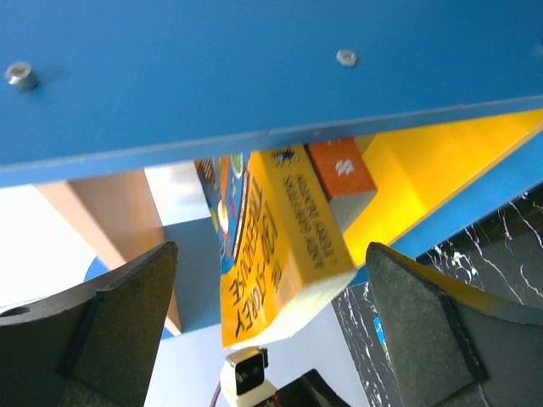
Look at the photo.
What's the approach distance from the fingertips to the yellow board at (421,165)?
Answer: About 0.139 m
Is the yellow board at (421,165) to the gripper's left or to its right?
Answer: Right
